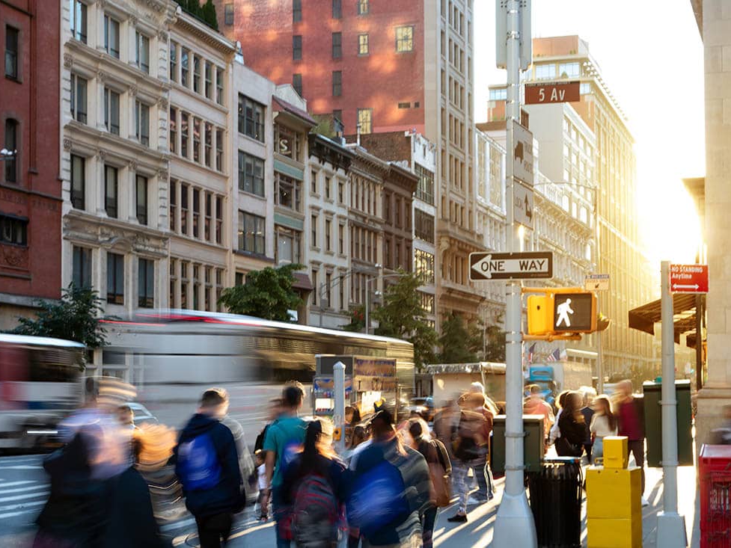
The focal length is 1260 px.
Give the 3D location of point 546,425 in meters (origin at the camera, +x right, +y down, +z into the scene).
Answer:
(4.05, 3.40, 28.02)

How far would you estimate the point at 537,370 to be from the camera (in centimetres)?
6934

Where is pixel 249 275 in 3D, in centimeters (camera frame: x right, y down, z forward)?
(-529, 7, 5734)

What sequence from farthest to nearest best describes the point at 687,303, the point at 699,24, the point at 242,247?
1. the point at 242,247
2. the point at 687,303
3. the point at 699,24

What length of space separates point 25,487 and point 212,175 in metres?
37.5

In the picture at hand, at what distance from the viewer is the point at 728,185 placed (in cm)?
2026

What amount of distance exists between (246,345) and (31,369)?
1050 cm

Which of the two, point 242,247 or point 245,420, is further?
point 242,247

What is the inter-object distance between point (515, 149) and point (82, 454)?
7.95 meters

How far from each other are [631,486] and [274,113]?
53.8 metres

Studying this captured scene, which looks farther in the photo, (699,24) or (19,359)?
(19,359)

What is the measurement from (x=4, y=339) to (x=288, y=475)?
91.3 ft

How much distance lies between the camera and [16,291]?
46739 millimetres

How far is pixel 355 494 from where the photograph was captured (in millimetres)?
9580

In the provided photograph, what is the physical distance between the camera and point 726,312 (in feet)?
66.3

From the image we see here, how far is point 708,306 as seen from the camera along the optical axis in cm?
2033

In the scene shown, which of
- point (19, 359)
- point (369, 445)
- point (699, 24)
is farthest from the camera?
point (19, 359)

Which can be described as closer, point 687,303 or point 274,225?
point 687,303

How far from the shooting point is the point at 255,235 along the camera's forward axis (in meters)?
64.9

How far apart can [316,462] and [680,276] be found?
8413 millimetres

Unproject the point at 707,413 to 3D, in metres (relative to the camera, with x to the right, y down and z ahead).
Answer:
(5.38, 2.20, 19.68)

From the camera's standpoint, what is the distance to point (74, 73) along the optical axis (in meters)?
51.1

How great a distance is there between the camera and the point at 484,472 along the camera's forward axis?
72.5 feet
